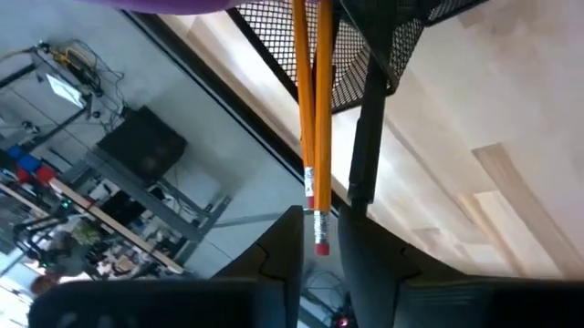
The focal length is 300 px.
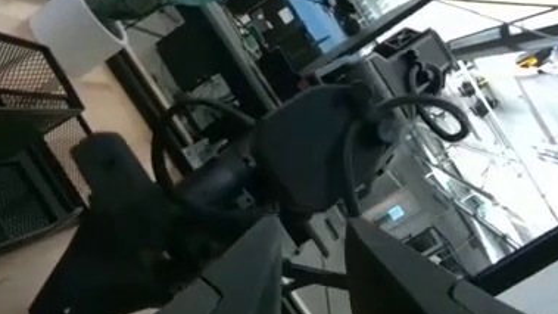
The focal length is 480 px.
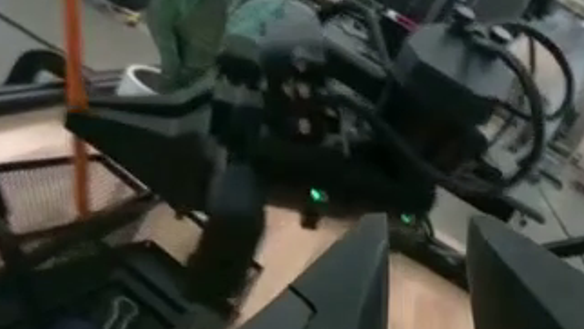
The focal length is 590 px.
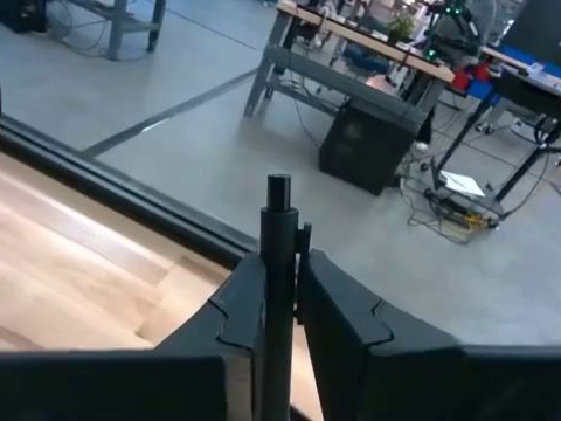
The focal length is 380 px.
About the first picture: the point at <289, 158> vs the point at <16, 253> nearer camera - The point at <289, 158>
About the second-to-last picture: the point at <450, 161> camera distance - 30.0 cm
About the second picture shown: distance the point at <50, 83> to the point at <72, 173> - 12.2 cm
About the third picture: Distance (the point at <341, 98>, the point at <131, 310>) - 21.6 cm
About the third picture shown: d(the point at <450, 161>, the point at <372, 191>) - 4.5 cm
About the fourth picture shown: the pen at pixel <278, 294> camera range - 10.5 cm
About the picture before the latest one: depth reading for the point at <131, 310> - 41.1 cm
